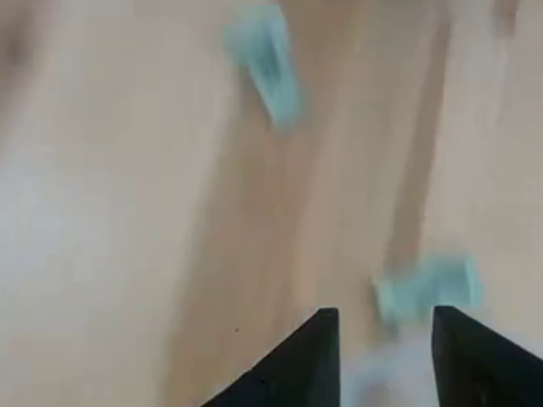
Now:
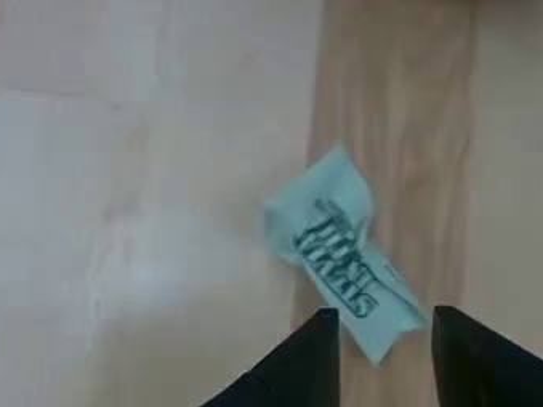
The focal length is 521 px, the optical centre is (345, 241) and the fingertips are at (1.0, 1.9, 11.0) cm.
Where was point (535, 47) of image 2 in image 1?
[397, 4]
